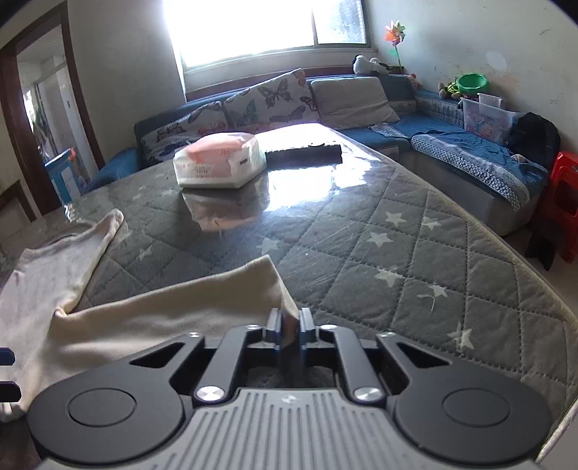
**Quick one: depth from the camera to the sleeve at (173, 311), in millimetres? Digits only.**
189

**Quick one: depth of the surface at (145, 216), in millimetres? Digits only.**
347

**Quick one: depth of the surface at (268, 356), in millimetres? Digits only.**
92

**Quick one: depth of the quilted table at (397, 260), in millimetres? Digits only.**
207

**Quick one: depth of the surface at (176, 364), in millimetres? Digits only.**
66

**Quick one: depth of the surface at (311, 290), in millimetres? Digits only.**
197

